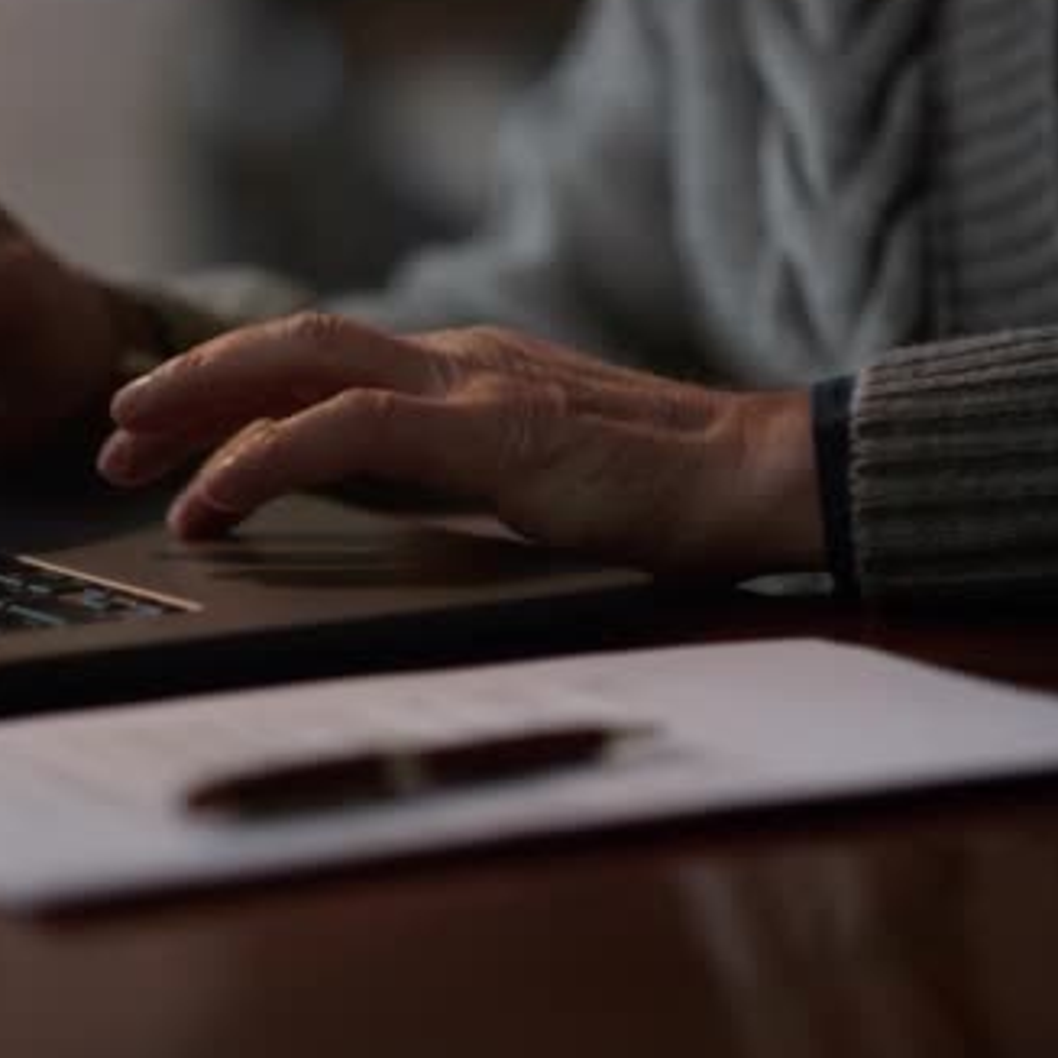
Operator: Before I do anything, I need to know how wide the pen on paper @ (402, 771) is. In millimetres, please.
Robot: approx. 11 millimetres
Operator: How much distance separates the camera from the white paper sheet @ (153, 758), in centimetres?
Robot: approx. 75.7 centimetres
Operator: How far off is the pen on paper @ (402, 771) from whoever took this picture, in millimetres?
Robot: approx. 742 millimetres
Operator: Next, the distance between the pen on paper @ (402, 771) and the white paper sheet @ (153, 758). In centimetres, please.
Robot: approx. 5.7 centimetres
